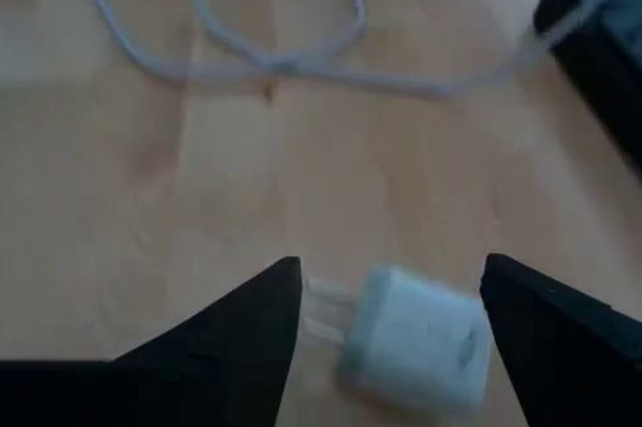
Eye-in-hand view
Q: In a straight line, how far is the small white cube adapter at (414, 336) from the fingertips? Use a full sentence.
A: The Euclidean distance from the gripper fingertips to the small white cube adapter at (414, 336) is 27 millimeters.
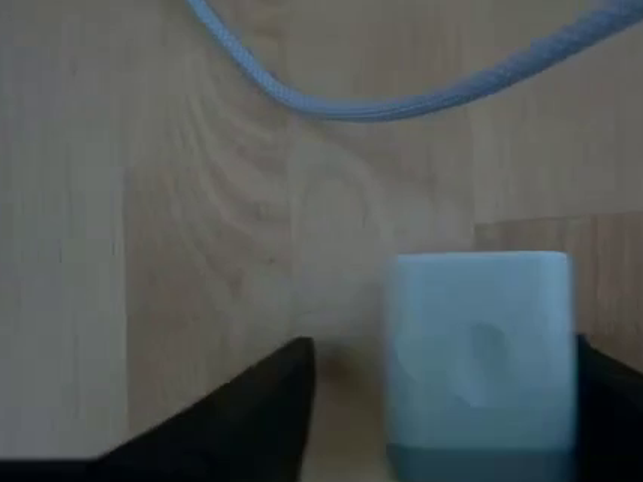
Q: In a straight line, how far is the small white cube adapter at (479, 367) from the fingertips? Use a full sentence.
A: The Euclidean distance from the gripper fingertips to the small white cube adapter at (479, 367) is 27 millimeters.
